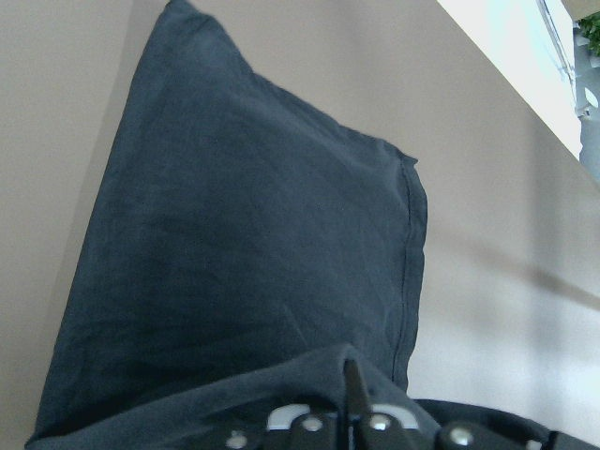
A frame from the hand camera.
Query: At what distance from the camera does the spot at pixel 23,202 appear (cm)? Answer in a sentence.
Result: The range from the camera to the spot at pixel 23,202 is 25.8 cm.
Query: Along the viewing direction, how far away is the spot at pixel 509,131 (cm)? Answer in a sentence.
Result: From the viewpoint of this photo, the spot at pixel 509,131 is 77.7 cm away.
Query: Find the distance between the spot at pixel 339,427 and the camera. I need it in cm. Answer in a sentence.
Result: The camera sees the spot at pixel 339,427 at a depth of 12.0 cm.
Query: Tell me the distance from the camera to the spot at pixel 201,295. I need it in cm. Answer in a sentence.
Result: The camera is separated from the spot at pixel 201,295 by 29.2 cm.
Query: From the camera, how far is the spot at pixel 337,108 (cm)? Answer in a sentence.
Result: Along the camera's viewing axis, the spot at pixel 337,108 is 47.3 cm out.
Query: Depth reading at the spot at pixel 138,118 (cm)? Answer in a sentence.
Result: The range from the camera to the spot at pixel 138,118 is 29.9 cm.
